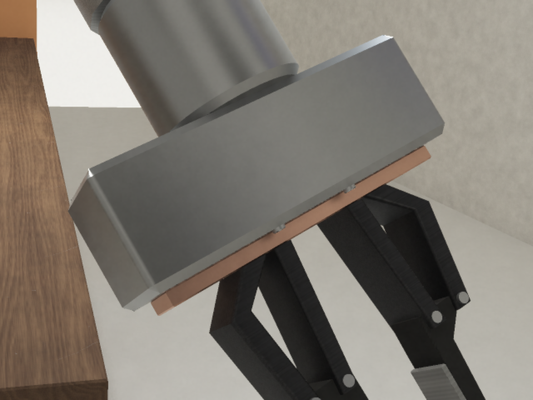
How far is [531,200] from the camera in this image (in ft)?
12.24

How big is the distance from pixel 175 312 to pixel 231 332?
2.60 m

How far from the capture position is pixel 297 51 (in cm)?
520.1

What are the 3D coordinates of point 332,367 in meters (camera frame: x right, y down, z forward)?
(0.023, 0.058, 0.272)

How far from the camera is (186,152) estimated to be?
0.873ft

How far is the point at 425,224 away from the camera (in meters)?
0.30

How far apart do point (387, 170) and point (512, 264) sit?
3390mm

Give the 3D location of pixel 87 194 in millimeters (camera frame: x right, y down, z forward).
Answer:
(-59, -2, 258)

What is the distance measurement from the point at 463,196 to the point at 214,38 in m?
3.96

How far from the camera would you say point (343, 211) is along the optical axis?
0.973ft

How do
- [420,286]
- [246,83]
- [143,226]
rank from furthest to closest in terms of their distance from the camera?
[420,286] → [246,83] → [143,226]

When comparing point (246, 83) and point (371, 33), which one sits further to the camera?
point (371, 33)

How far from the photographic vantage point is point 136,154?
25.9 cm

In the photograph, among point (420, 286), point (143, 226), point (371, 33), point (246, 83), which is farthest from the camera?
point (371, 33)

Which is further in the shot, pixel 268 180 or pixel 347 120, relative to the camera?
pixel 347 120

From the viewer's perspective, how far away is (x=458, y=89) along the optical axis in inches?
159.23

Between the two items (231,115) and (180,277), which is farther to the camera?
(231,115)

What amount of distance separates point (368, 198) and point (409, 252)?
0.03 meters

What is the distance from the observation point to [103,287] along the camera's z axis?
9.725 feet

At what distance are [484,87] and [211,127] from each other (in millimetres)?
3824

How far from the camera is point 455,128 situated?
13.413 feet

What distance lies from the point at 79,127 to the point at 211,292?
94.48 inches

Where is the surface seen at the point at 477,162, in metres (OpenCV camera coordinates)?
(1.064, -0.187, 3.989)
